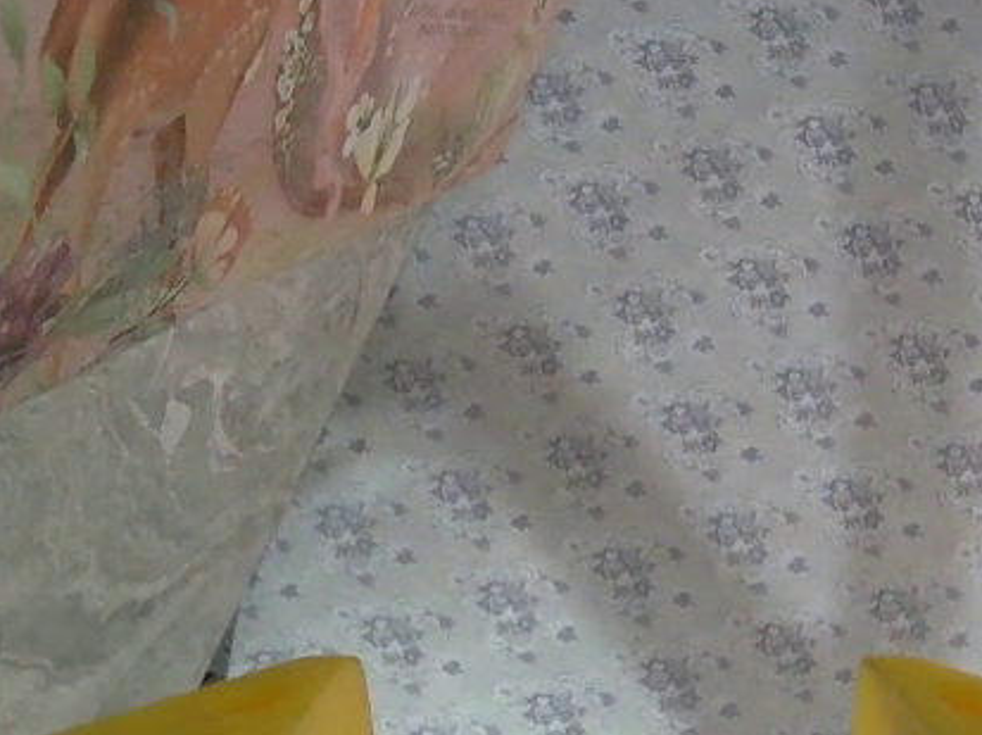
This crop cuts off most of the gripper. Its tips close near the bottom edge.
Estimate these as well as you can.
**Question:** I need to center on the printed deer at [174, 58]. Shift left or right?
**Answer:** Left.

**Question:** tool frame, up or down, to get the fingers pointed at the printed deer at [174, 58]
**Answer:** Up.

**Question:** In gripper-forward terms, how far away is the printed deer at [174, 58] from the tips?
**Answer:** Approximately 1.8 in.

